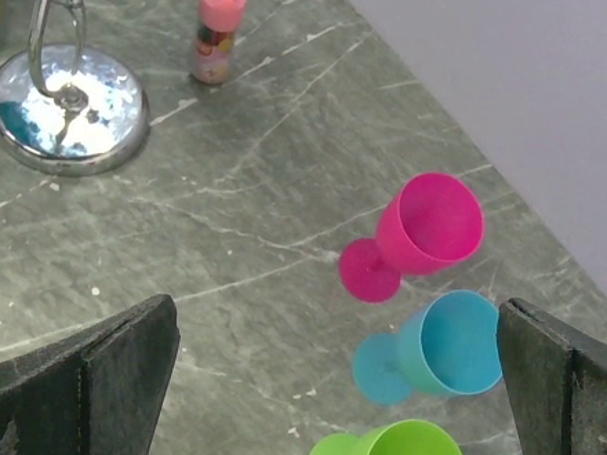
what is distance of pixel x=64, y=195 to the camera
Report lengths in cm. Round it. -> approximately 55 centimeters
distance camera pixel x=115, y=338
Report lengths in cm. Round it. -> approximately 11 centimeters
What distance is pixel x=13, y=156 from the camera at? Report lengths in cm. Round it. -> approximately 55 centimeters
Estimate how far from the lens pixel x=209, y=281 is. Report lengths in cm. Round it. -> approximately 55 centimeters
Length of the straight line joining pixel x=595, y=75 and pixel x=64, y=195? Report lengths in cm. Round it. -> approximately 55 centimeters
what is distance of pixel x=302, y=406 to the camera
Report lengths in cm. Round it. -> approximately 53 centimeters
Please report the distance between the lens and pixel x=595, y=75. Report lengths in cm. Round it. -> approximately 54 centimeters
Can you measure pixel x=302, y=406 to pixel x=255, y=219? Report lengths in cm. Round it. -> approximately 20 centimeters
